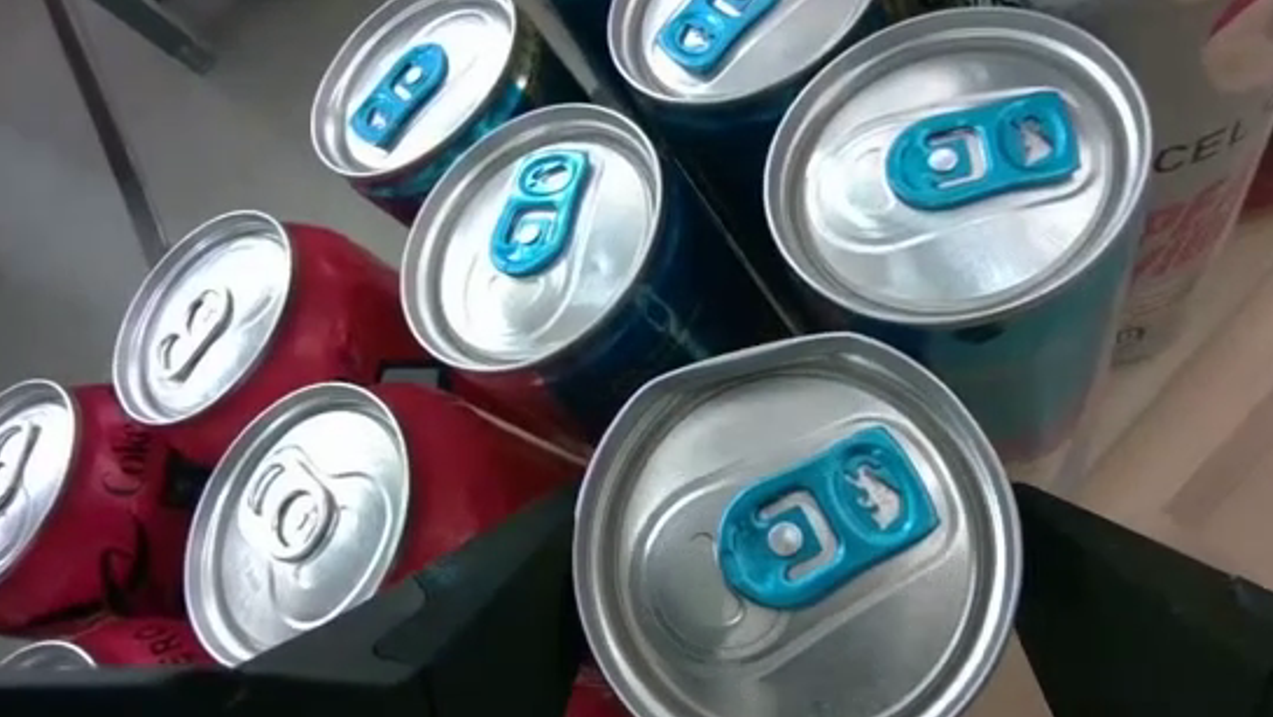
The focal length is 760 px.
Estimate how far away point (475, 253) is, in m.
0.13
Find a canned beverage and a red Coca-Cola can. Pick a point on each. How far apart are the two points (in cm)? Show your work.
Canned beverage: at (444, 66), depth ≈ 15.2 cm
Red Coca-Cola can: at (262, 316), depth ≈ 16.6 cm
Offset in the image plane ≈ 6.7 cm
Depth offset = 16.6 − 15.2 = 1.4 cm
Straight-line distance = √(offset in the image plane² + depth offset²) = √(6.7² + 1.4²) = 6.8 cm
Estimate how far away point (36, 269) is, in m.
2.26
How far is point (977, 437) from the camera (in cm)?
8.4
